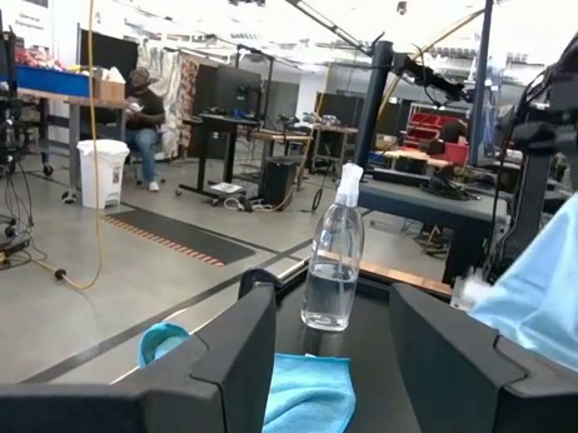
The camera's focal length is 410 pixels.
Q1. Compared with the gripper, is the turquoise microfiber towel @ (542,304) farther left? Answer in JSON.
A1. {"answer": false}

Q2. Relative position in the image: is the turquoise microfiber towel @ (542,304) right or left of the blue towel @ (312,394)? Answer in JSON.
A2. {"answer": "right"}

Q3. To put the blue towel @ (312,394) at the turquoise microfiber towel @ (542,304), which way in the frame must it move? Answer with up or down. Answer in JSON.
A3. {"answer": "up"}

